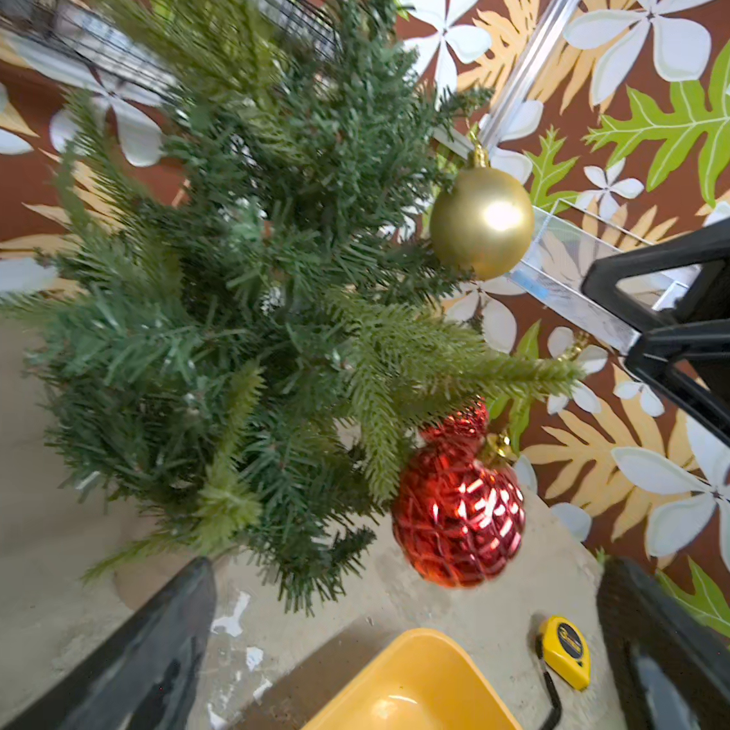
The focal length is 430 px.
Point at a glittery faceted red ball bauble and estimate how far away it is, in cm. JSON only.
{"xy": [458, 509], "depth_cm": 17.8}
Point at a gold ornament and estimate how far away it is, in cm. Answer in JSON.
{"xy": [484, 211], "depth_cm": 22.0}
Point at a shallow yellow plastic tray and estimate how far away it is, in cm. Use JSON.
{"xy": [419, 688], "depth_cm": 35.5}
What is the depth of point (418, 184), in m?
0.219
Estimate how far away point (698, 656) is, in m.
0.068
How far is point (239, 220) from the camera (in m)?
0.138
